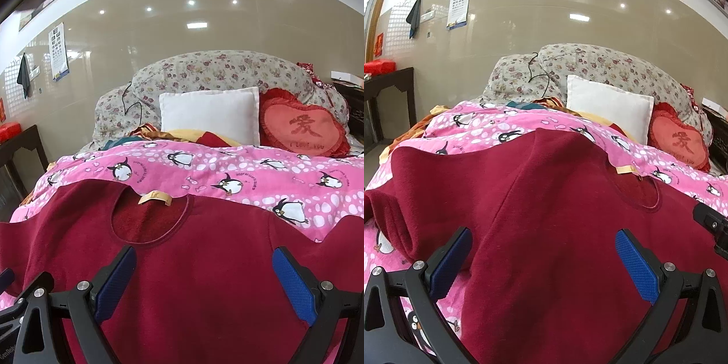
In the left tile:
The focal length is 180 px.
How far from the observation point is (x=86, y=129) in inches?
46.12

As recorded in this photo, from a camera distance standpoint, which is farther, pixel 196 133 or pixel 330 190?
pixel 196 133

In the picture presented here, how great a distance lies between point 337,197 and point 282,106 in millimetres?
561

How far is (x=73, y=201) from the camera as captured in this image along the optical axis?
21.8 cm

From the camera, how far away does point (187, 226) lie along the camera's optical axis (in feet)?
0.660

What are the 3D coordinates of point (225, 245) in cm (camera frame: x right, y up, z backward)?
(4.4, -6.6, -17.2)

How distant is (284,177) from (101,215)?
295 mm

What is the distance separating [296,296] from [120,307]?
0.141 m

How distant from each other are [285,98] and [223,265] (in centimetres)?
77.6

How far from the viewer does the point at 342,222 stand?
0.451 ft

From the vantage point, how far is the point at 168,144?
1.369 feet

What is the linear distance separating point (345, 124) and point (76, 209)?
111.0cm

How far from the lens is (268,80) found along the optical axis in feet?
2.079

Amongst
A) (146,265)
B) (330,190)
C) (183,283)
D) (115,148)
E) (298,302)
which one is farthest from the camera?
(115,148)

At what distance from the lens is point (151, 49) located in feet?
2.766

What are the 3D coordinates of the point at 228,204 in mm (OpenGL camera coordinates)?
(62, -29, -228)

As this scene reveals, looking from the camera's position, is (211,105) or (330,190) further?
(211,105)

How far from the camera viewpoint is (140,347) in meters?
0.096

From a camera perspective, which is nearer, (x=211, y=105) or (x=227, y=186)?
(x=227, y=186)

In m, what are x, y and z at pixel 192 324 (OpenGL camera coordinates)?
(0.005, -0.110, -0.106)

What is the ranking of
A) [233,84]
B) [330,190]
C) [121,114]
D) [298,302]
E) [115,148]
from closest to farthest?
[298,302], [330,190], [115,148], [233,84], [121,114]

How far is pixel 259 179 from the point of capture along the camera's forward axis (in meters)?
0.279

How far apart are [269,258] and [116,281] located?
0.140 metres
